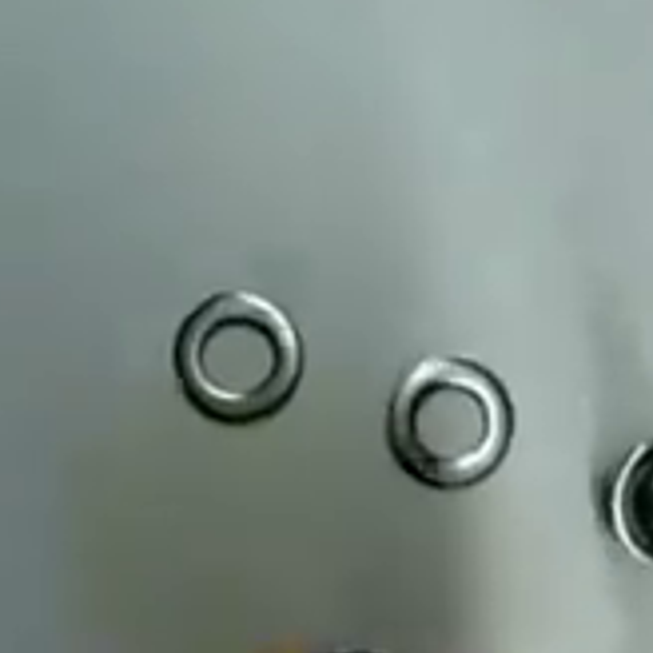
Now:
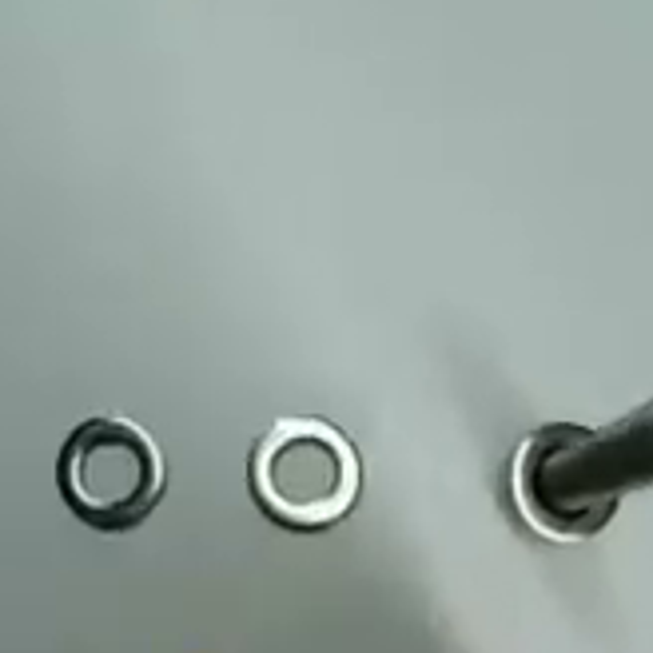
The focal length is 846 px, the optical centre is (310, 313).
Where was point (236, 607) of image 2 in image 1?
[339, 547]
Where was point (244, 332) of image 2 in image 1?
[427, 250]
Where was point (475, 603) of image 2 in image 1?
[565, 609]
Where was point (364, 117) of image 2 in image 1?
[615, 55]
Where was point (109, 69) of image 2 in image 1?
out of view
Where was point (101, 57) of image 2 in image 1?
out of view
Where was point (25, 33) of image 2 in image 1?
out of view
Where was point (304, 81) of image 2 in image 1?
out of view
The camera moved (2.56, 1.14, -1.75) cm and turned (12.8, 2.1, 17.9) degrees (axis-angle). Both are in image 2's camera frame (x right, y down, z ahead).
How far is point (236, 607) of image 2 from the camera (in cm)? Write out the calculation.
Same point in image 1: (339, 547)
Lens distortion: too large to triangulate
Depth ≈ 13.4 cm
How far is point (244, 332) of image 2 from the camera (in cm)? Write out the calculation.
Same point in image 1: (427, 250)
Lens distortion: small
With the camera's turn undone = (427, 250) rotated by (-12.8, -2.1, -17.9) degrees = (401, 409)
Shift in x = 401 - 244 = 157 px
Pixels from centre = 401 - 310 = 91 px
Depth = (focal length × move right - pixels from centre × move ahead) / shift = (846 × 2.56 - 91 × (-1.75)) / 157 = (2165.76 - (-159.25)) / 157 = 2325.01 / 157 = 14.8 cm
